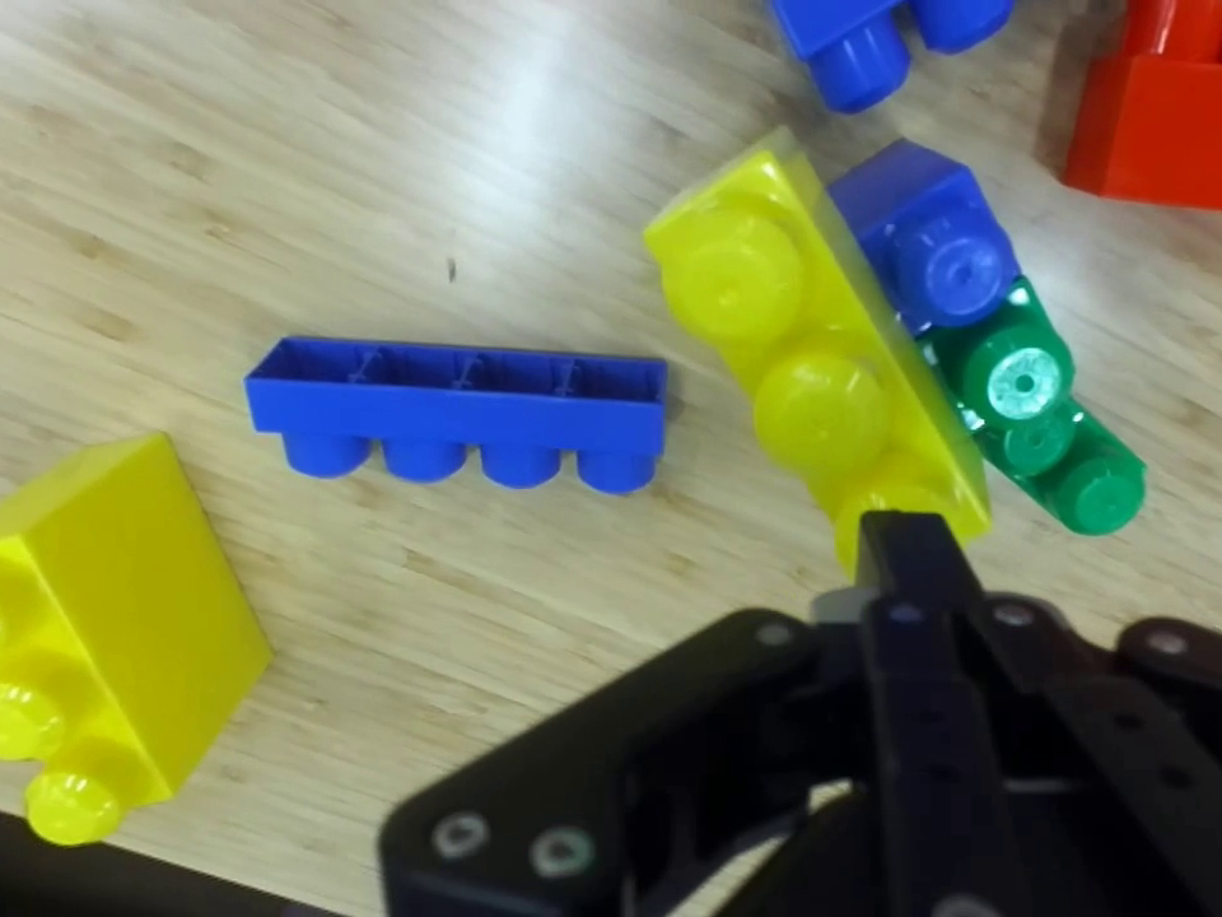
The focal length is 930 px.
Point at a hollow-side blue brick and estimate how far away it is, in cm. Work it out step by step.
Location: (455, 406)
Endpoints: (248, 404), (664, 426)
Span in the image = √((664 - 248)² + (426 - 404)²) = 417 px
Real span ≈ 12.9 cm
Distance = focal length × real span / span in the image = 930 × 12.9 / 417 = 28.8 cm
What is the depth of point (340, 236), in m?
0.305
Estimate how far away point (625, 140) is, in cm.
28.8
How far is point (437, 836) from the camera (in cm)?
8.5
